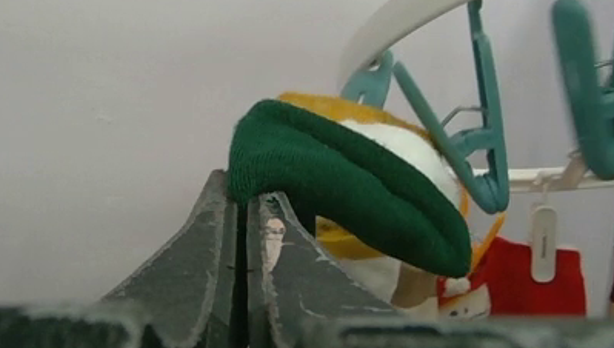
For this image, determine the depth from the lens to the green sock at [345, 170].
approx. 14.6 centimetres

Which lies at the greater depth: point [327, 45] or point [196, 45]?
point [327, 45]

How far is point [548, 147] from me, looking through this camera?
approx. 71.8 centimetres

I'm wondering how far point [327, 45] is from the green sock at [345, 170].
approx. 35.2 centimetres

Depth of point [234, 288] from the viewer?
approx. 9.0 centimetres

